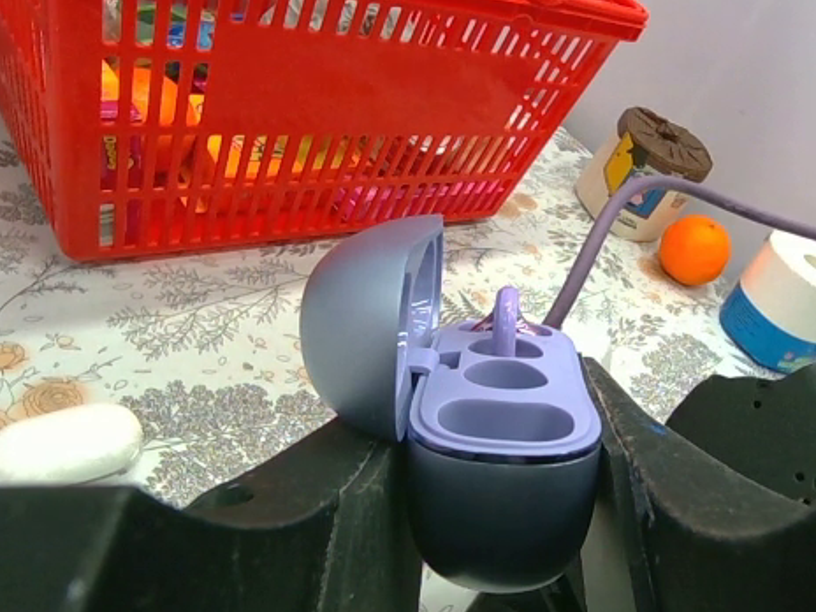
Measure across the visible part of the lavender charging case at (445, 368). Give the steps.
Actual size ~ 5.4 cm
Endpoints: (360, 235), (569, 562)
Size in pixels = sqrt((569 - 360)**2 + (562 - 235)**2) = 388 px
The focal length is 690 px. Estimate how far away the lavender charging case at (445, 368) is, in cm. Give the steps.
Distance from the camera = focal length * actual size / size in pixels = 690 * 5.4 / 388 = 9.6 cm
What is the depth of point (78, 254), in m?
0.42
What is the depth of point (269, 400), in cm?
42.6
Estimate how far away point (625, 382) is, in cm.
59.3
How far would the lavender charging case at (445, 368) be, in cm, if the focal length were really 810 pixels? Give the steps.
Distance from the camera = focal length * actual size / size in pixels = 810 * 5.4 / 388 = 11.3 cm
